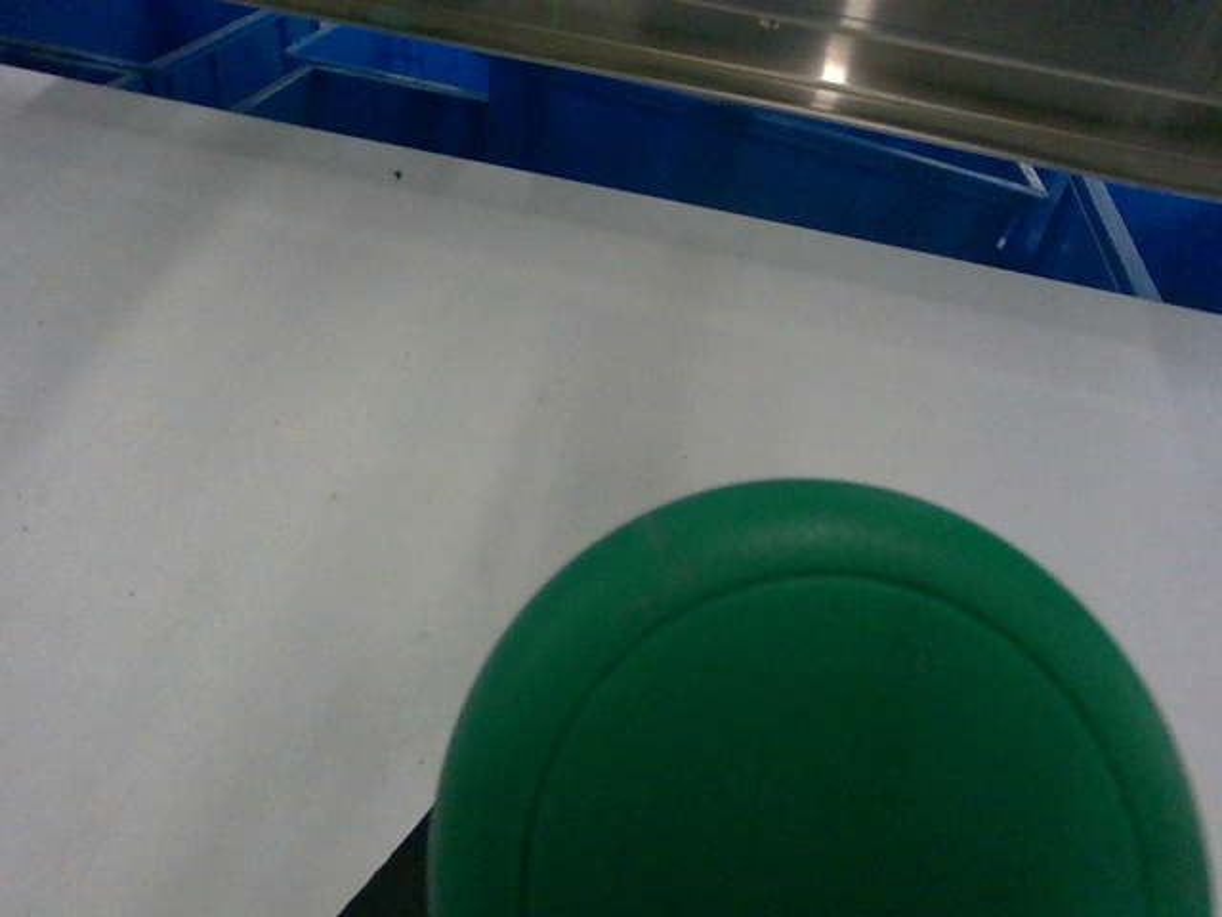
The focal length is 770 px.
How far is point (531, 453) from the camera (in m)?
0.302
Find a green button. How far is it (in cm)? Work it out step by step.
Location: (821, 707)
Edges: (468, 698), (1152, 698)
Apparent size = 1152 - 468 = 684 px
Physical size ≈ 6.1 cm
Distance from the camera = focal length · physical size / apparent size = 770 · 6.1 / 684 = 6.9 cm
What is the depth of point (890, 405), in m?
0.336
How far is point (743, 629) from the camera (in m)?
0.064
